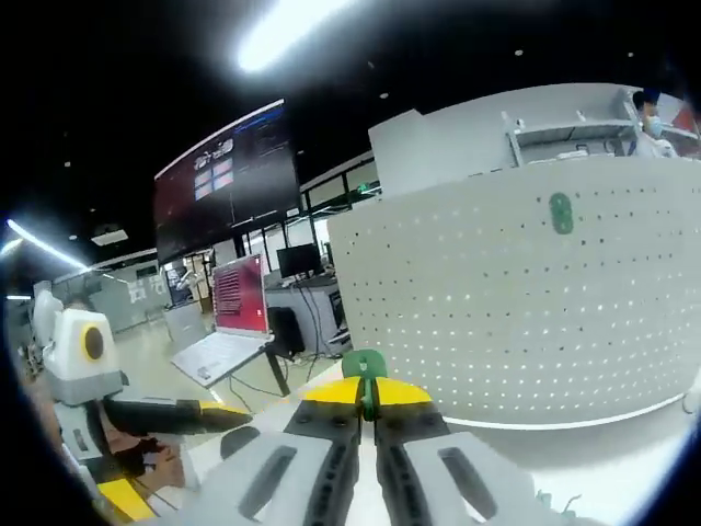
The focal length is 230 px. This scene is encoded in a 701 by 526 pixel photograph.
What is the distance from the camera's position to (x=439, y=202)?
265 millimetres

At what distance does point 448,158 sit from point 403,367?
2705 millimetres

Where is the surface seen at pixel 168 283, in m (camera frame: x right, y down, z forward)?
(-4.063, 0.293, 3.507)

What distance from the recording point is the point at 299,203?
1.717 feet

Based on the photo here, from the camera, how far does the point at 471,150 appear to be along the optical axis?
2237 millimetres

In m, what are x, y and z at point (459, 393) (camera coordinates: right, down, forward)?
(0.146, 0.193, 0.300)

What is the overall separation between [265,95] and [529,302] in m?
2.65

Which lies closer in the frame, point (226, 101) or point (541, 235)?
point (541, 235)

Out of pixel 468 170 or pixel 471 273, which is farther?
pixel 468 170

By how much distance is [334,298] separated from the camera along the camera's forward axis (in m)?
2.49

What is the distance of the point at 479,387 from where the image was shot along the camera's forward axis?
278 mm

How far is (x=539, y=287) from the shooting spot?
0.690 feet

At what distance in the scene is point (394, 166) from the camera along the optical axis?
8.913ft

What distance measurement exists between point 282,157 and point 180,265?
4.88 metres

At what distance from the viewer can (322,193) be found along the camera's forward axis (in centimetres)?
449.6

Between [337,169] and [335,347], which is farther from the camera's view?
[337,169]

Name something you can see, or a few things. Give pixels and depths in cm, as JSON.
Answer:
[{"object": "green hook", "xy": [364, 364], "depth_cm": 12.0}, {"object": "laptop", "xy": [225, 340], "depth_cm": 63.8}, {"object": "large dark screen", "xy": [225, 186], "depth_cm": 53.3}, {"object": "plate", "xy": [515, 296], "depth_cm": 23.1}]

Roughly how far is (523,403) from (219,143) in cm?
92.5
